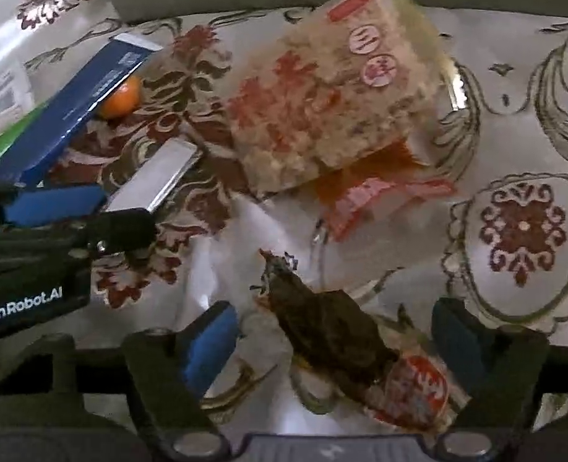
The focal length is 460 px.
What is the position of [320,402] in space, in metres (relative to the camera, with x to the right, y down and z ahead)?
(0.011, 0.058, 0.148)

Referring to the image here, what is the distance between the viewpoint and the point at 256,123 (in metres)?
0.206

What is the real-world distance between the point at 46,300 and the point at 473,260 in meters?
0.146

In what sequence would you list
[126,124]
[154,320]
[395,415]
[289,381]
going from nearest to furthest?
1. [395,415]
2. [289,381]
3. [154,320]
4. [126,124]

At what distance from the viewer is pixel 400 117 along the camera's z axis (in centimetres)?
17.1

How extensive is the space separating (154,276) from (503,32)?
0.738ft

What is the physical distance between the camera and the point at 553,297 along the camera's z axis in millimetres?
140

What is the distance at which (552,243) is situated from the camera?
0.148 metres

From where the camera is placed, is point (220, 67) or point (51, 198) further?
point (220, 67)

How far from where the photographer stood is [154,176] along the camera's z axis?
0.229 meters

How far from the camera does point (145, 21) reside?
1.079ft

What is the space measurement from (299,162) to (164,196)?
74 millimetres

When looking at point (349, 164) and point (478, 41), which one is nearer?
point (349, 164)

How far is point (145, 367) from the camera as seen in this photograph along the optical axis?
0.080 metres

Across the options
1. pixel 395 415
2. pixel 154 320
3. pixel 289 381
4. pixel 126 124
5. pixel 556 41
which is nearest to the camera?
pixel 395 415

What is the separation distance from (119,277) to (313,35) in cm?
13.9

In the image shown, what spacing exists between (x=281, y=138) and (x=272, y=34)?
4.26 inches

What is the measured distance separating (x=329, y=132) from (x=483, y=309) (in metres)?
0.092

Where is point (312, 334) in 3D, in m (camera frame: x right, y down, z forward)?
(0.008, 0.030, 0.132)

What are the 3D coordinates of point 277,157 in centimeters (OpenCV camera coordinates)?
(-0.3, -3.1, 19.6)

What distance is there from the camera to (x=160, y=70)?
28.4 centimetres

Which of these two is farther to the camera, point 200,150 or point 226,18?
point 226,18

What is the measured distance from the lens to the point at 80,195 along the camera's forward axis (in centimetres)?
20.7
